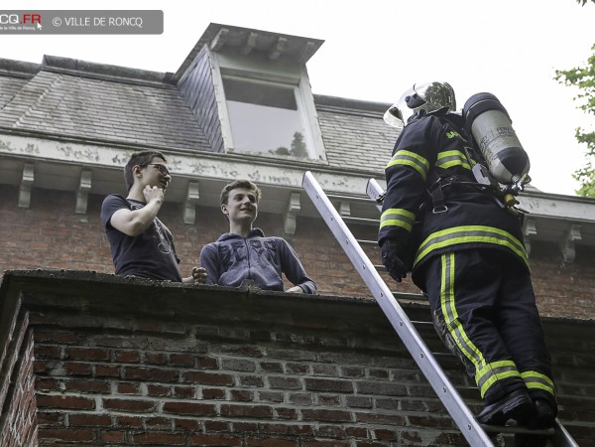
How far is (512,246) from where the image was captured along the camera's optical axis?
536 cm

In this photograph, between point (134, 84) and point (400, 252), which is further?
point (134, 84)

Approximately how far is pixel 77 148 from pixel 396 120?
4960 mm

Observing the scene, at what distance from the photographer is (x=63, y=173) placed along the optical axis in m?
10.6

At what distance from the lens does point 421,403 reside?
5.72 m

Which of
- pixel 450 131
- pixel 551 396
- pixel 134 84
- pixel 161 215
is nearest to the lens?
pixel 551 396

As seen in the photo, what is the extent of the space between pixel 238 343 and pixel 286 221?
5811mm

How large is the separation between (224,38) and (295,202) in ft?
8.75

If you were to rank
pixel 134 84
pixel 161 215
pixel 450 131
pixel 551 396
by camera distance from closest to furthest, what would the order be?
pixel 551 396, pixel 450 131, pixel 161 215, pixel 134 84

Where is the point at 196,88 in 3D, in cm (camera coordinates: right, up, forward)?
(-124, 166, 1324)

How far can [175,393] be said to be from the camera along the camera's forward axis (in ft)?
17.2

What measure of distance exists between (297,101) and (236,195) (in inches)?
250

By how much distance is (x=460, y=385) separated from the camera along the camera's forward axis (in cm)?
589

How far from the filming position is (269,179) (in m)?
11.1

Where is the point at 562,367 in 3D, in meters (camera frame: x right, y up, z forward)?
(1.53, -0.82, 6.19)

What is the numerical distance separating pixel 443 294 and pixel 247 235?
183cm

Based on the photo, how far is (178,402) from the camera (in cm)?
522

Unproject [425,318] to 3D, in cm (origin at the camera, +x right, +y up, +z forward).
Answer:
(69, -51, 581)

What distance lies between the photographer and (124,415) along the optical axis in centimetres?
507

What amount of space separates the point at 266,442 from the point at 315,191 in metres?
1.83

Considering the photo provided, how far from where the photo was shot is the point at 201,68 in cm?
1318

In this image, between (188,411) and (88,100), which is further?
(88,100)
